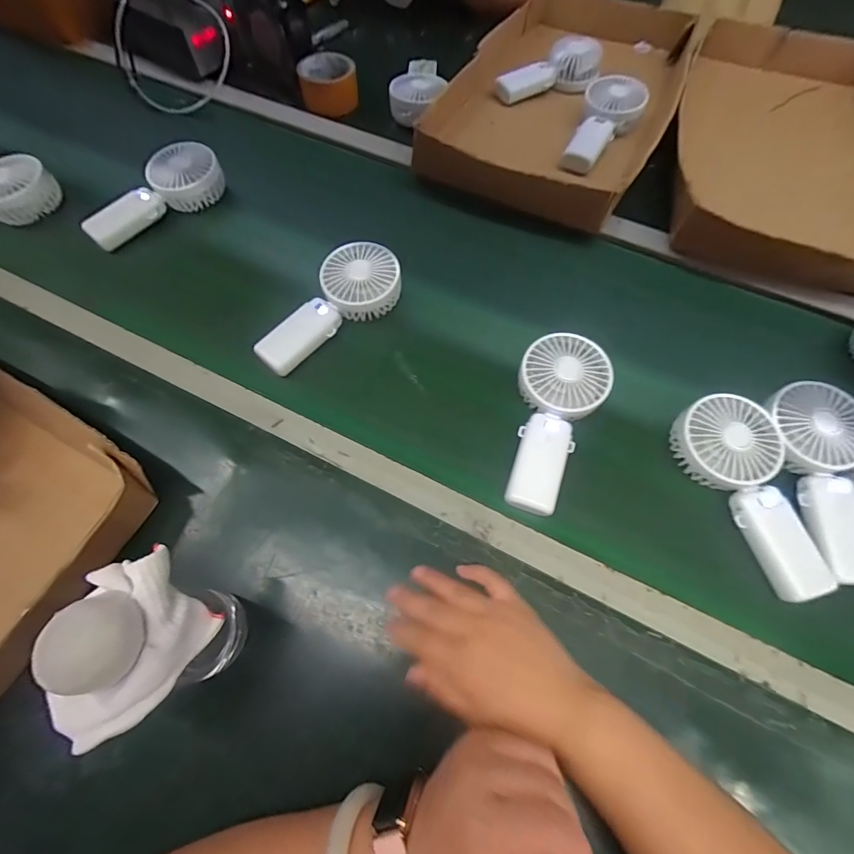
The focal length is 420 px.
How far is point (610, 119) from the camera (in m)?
0.583
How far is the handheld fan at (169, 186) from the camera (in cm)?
56.4
